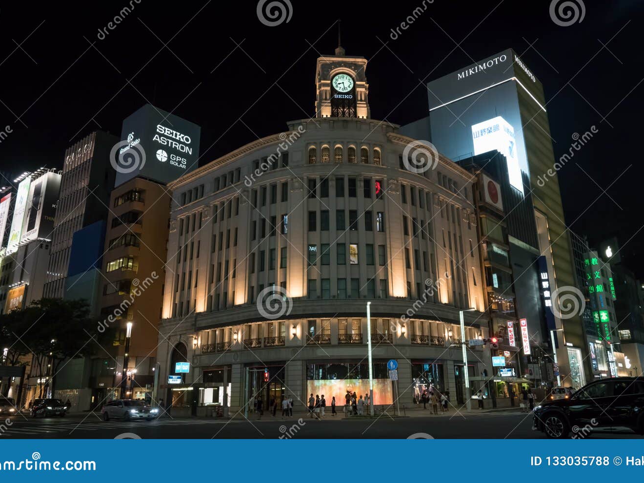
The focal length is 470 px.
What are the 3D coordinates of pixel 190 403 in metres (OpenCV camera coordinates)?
(-12.81, 15.82, 46.85)

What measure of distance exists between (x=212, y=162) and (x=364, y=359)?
29.8 meters

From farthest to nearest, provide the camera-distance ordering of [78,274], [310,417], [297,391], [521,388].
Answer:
[78,274], [521,388], [297,391], [310,417]

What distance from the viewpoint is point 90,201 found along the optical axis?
81.5 metres

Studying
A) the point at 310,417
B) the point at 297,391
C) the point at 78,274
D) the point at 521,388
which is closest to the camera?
the point at 310,417

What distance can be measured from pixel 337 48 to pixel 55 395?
6248cm

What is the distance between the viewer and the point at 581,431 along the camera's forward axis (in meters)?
12.0

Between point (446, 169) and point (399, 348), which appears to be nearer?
point (399, 348)

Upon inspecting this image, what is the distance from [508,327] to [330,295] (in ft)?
88.8

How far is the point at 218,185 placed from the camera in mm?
55686

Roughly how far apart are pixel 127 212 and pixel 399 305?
40761 millimetres

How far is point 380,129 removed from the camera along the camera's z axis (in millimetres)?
50409

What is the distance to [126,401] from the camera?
31.6 metres

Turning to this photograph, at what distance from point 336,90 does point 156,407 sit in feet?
134

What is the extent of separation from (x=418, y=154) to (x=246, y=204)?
19.9 metres

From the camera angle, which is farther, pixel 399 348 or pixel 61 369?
pixel 61 369

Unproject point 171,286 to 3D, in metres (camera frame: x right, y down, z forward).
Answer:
(-17.61, 5.29, 56.54)

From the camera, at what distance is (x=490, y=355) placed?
52709 mm

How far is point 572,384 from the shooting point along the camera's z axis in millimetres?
71999

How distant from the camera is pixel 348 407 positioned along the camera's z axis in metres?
37.8

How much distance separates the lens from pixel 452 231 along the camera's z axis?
54.0 metres

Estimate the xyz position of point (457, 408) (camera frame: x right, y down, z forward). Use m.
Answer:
(12.85, 15.76, 43.92)

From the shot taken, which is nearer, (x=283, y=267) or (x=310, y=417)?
(x=310, y=417)
